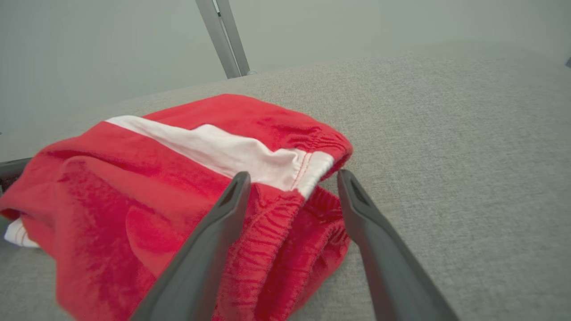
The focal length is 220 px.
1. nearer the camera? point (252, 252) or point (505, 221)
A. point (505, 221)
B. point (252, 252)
B
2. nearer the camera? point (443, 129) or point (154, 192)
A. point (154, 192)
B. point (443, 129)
A
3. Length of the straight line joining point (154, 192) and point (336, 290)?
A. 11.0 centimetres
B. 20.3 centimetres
A
